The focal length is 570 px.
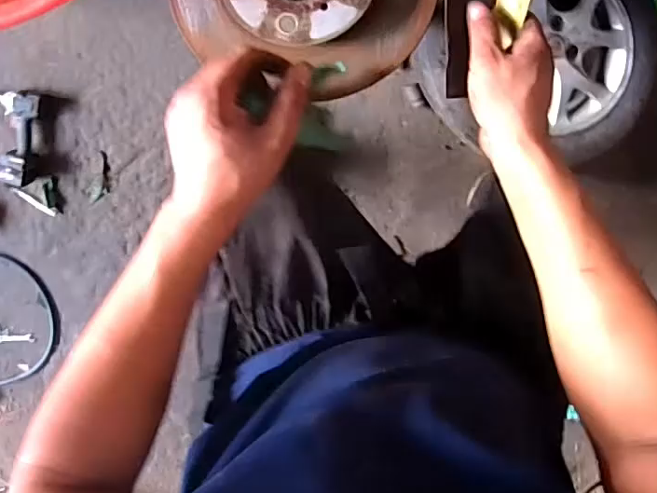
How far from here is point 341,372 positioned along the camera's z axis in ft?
1.32

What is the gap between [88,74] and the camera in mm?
1276

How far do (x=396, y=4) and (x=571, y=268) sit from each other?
276 mm

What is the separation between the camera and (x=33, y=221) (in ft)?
4.66

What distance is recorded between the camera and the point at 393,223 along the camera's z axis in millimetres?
1418

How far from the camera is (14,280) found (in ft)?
4.97

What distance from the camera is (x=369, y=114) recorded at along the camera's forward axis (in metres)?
1.34

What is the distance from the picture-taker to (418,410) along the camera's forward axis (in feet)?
1.13

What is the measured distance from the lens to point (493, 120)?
42.5 centimetres

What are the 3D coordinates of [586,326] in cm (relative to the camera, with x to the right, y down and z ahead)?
(18.6, 5.4, 38.0)

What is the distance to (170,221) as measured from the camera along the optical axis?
41.4cm

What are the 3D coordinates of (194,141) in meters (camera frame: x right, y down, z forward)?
(-0.096, -0.077, 0.403)

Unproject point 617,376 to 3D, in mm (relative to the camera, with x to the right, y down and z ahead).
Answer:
(205, 87, 359)
